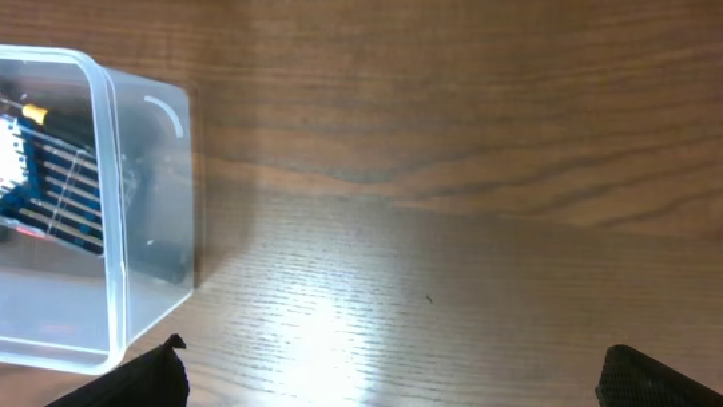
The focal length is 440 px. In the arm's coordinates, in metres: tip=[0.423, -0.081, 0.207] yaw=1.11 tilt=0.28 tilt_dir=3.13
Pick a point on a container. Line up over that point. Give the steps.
Container: pixel (67, 297)
Going straight down, the gripper lands at: (428, 217)
Error right in the image ~ -0.305 m
Error up in the image ~ -0.080 m
Image right, in the arm's axes = (cos(yaw), sin(yaw)) = (cos(1.11), sin(1.11)) = (0.445, 0.896)
Image up, in the arm's axes = (-sin(yaw), cos(yaw)) = (-0.896, 0.445)
Move = error right * image right + error up * image up = -0.305 * (0.445, 0.896) + (-0.080) * (-0.896, 0.445) = (-0.064, -0.309) m
Target = tip + move = (0.423, -0.081) + (-0.064, -0.309) = (0.359, -0.390) m
Length of the move = sqrt((-0.064)**2 + (-0.309)**2) = 0.316 m
Lined up already (within 0.02 m)? 0.316 >= 0.02, so no
